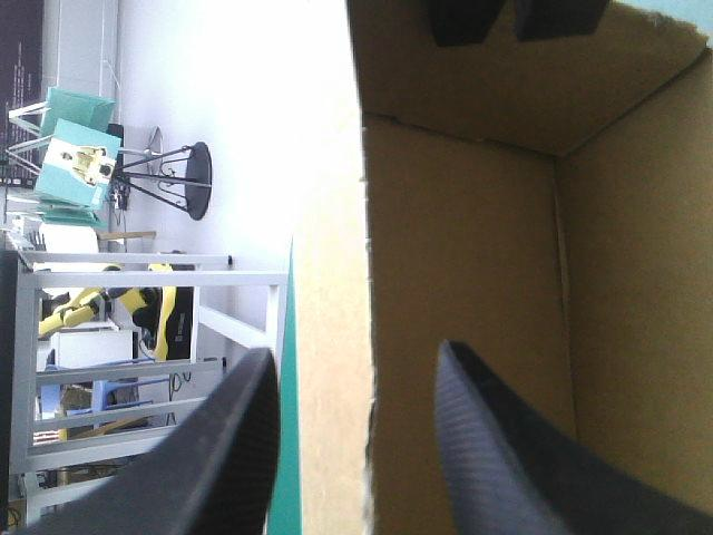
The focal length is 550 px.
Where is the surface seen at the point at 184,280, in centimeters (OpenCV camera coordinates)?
(-56.8, 13.7, 187.1)

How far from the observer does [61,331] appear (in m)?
3.43

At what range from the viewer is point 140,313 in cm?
327.3

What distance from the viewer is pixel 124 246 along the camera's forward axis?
13.491ft

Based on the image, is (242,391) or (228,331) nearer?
(242,391)

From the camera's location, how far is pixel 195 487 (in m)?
0.07

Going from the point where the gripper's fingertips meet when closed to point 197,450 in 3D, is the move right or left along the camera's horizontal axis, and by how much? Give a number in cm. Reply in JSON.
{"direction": "left", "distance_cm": 2.3}

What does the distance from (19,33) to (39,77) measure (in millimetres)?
347

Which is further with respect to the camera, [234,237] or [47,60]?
[47,60]

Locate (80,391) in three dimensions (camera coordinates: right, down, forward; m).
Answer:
(-1.651, 0.925, 3.387)

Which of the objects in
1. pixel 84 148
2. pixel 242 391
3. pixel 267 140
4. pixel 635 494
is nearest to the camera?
pixel 635 494

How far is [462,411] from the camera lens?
95mm

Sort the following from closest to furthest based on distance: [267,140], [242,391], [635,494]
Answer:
[635,494]
[242,391]
[267,140]

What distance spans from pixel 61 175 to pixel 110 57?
67.13 inches

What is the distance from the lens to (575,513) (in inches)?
2.40

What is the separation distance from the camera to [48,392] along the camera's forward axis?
10.859ft

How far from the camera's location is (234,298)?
8.907ft

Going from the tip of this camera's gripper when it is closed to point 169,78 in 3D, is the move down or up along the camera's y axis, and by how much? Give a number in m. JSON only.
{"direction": "up", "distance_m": 1.146}

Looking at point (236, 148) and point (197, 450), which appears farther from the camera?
point (236, 148)

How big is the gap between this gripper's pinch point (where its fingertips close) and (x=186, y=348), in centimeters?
316.3

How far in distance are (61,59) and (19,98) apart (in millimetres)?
490

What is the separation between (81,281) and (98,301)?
2.00 metres

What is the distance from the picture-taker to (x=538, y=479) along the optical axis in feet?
0.23

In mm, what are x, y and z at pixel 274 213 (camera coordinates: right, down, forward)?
(-343, -117, 2434)

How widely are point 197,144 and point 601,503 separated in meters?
3.37

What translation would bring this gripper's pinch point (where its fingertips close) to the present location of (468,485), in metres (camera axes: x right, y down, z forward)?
(0.018, 0.010, -0.027)
